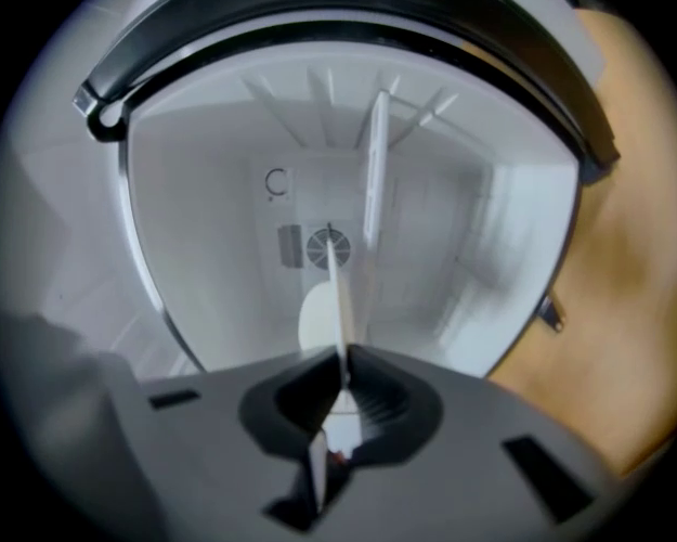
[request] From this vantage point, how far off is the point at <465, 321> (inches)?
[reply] About 9.4 inches
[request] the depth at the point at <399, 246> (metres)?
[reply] About 0.296 metres
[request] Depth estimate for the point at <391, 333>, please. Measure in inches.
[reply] About 13.2 inches
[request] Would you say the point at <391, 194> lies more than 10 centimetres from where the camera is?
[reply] Yes
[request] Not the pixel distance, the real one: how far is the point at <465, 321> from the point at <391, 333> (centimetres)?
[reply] About 15.2 centimetres
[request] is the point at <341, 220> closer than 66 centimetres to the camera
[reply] Yes
